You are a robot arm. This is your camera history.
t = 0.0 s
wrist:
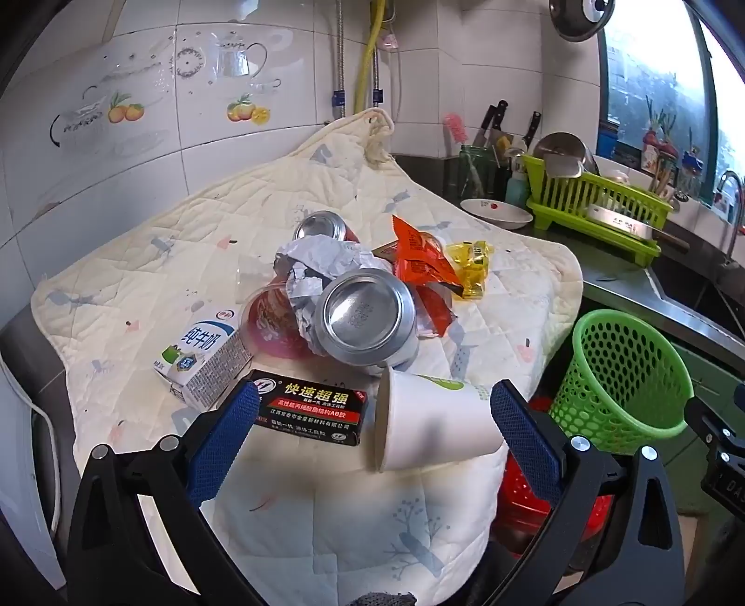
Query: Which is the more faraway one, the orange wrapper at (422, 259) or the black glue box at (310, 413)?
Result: The orange wrapper
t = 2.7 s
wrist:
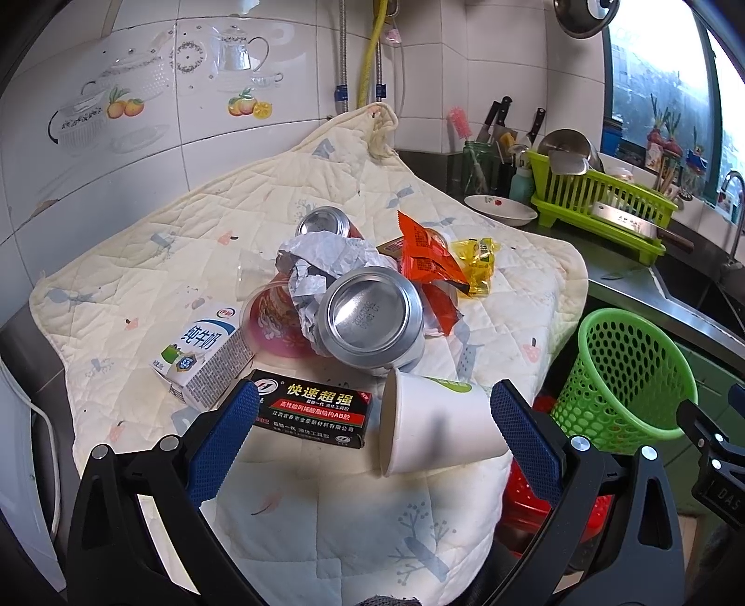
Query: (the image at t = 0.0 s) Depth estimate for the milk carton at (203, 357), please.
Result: 21.7cm
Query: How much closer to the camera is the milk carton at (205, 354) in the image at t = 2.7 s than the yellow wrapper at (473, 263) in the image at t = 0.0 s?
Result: 12.9cm
